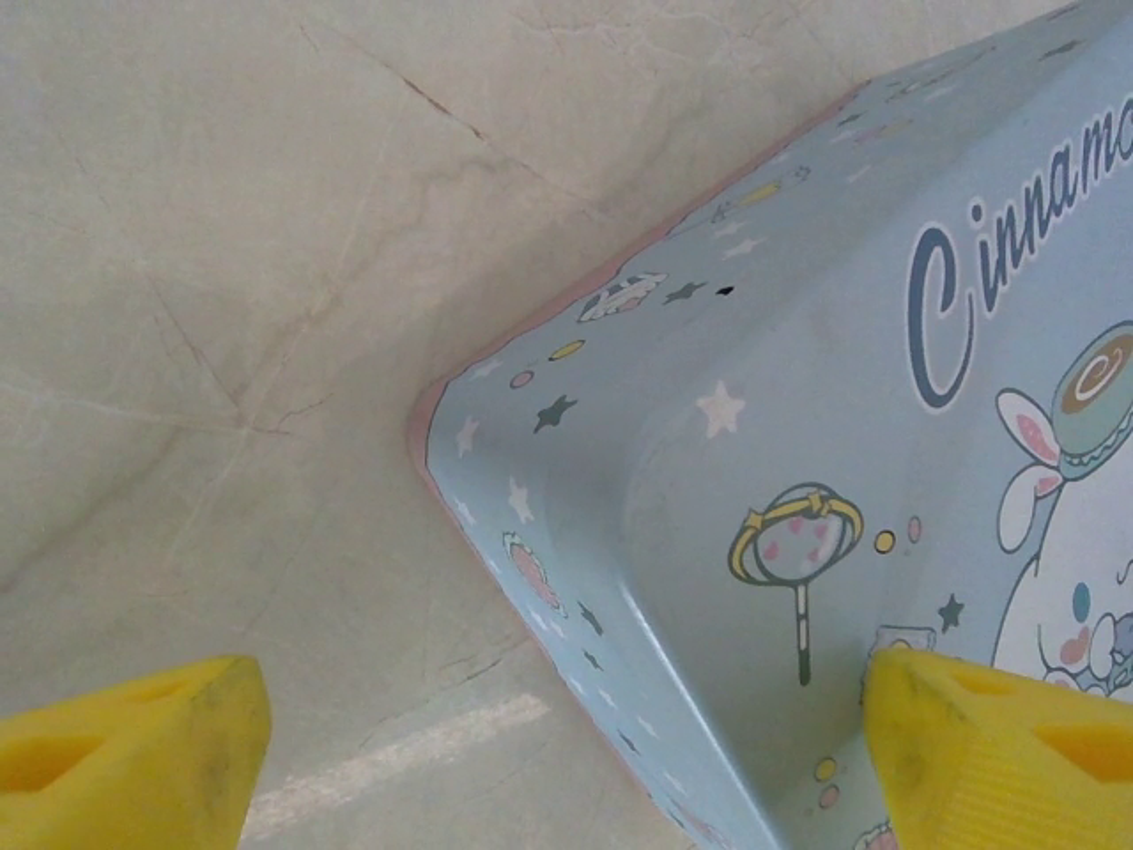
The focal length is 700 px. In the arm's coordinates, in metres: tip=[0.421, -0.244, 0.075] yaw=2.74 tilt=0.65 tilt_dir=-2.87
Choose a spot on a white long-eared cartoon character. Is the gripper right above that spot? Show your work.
White long-eared cartoon character: at (1068, 620)
Spot straight below the gripper: (422, 586)
Offset right in the picture: about 0.086 m
Offset up in the picture: about 0.000 m
Picture right, in the arm's axes = (cos(yaw), sin(yaw)) = (cos(2.74), sin(2.74)) = (-0.920, 0.391)
Picture up, in the arm's axes = (-sin(yaw), cos(yaw)) = (-0.391, -0.920)
Move = offset right * picture right + offset up * picture up = 0.086 * (-0.920, 0.391) + 0.000 * (-0.391, -0.920) = (-0.079, 0.034) m
Goal = tip + move = (0.421, -0.244) + (-0.079, 0.034) = (0.342, -0.210) m
Distance to move = sqrt((-0.079)^2 + 0.034^2) = 0.086 m
Lined up (within 0.02 m)? 0.086 >= 0.02, so no
